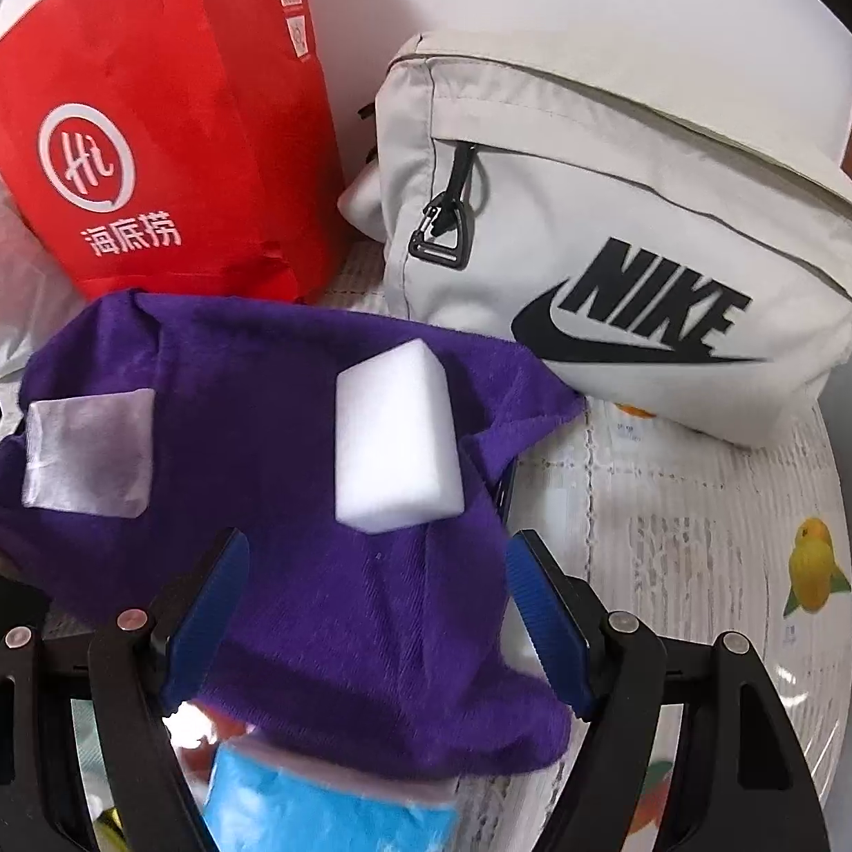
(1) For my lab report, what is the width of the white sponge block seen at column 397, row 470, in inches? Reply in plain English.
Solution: Width-wise, the white sponge block seen at column 397, row 470 comes in at 2.2 inches.
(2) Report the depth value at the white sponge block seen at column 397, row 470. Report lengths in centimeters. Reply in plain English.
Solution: The range from the camera to the white sponge block seen at column 397, row 470 is 17.3 centimeters.
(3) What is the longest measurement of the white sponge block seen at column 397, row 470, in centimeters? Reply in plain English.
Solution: Measured end to end, the white sponge block seen at column 397, row 470 is approximately 8.2 centimeters.
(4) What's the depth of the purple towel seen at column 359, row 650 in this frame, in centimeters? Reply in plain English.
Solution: From the viewpoint of this photo, the purple towel seen at column 359, row 650 is 17.3 centimeters away.
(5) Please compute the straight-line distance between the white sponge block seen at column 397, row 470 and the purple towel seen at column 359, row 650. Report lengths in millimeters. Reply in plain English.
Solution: As the crow flies, the white sponge block seen at column 397, row 470 to the purple towel seen at column 359, row 650 is 85 millimeters.
